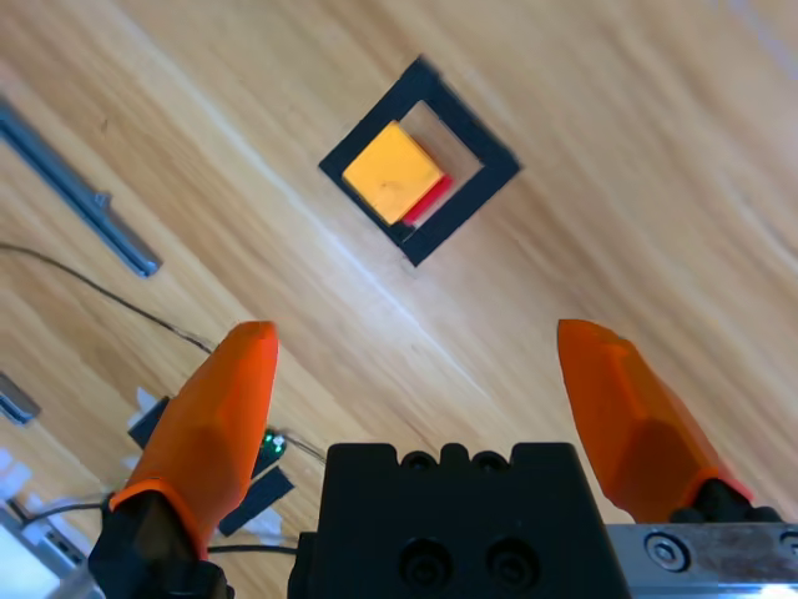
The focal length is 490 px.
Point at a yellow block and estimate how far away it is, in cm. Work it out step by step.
Position in the image: (390, 175)
Opposite edges: (365, 200), (419, 146)
Size in the image = √((419 − 365)² + (200 − 146)²) = 76 px
True size ≈ 4.1 cm
Depth = focal length × true size / size in the image = 490 × 4.1 / 76 = 26.4 cm
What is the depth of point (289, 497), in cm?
41.7
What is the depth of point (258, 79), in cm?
34.2
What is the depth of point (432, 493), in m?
0.074
